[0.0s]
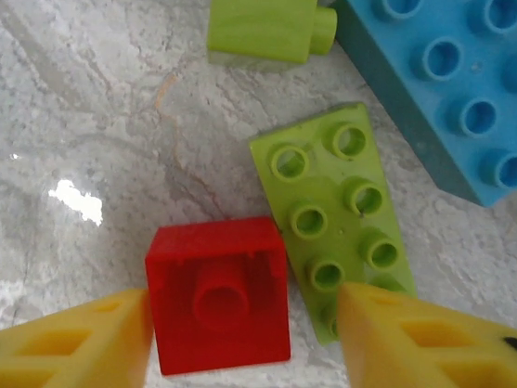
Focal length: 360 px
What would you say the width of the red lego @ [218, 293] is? 0.032 metres
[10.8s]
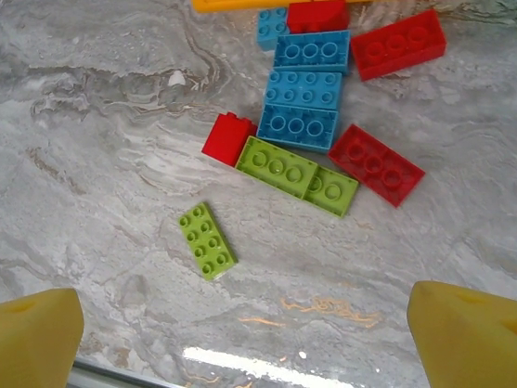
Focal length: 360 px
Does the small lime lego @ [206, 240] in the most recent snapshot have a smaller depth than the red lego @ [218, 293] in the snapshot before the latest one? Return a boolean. false
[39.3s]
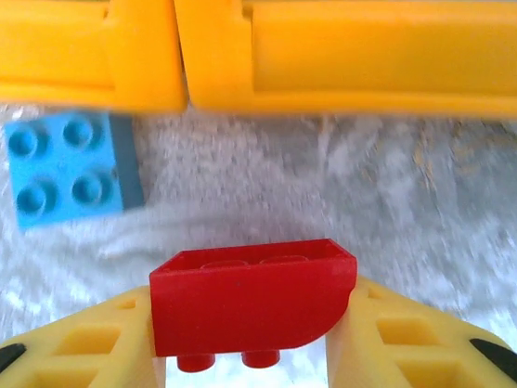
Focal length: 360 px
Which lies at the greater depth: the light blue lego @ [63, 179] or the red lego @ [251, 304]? the light blue lego
